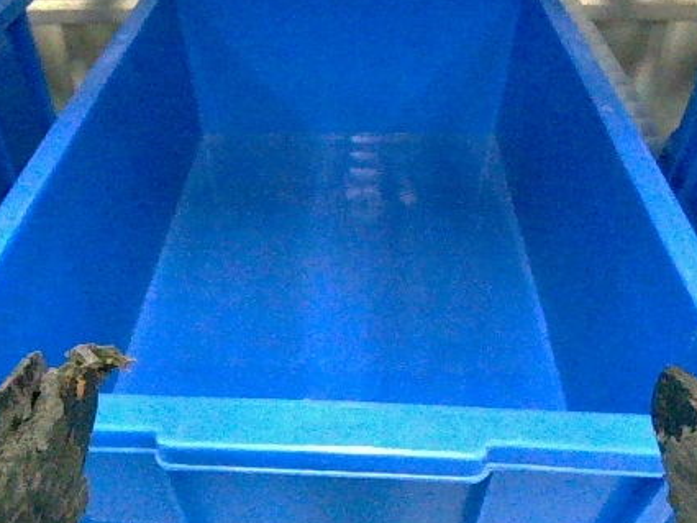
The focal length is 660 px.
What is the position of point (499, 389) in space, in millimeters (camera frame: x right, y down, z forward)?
(105, 89, 464)

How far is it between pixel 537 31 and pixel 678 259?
0.317 meters

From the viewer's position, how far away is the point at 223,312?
1.714 ft

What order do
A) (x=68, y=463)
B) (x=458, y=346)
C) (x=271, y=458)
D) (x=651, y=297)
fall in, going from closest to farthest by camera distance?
1. (x=68, y=463)
2. (x=271, y=458)
3. (x=651, y=297)
4. (x=458, y=346)

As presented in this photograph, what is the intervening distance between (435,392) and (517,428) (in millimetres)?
221

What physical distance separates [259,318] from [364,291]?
89 millimetres

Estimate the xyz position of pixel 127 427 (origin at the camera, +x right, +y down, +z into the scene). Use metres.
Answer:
(-0.083, 0.062, 0.243)

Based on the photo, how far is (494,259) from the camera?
0.572m

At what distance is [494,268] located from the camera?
564 millimetres

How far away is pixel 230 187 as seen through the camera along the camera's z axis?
64.7 cm

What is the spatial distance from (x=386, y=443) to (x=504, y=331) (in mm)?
288

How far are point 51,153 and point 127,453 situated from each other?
0.661 feet

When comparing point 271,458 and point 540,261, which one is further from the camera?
point 540,261

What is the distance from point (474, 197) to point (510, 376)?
218 millimetres

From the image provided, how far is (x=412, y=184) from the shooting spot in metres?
0.655

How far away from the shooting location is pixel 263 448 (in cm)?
23.8

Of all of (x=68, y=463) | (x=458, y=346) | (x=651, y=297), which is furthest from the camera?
(x=458, y=346)

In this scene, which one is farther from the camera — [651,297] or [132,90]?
[132,90]

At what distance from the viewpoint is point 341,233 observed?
1.960ft

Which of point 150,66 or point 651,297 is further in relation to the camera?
point 150,66

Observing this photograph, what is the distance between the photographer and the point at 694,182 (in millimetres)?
589

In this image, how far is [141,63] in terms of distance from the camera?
52.9cm

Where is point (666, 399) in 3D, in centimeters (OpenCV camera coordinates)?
(4.5, 1.9, 9.5)
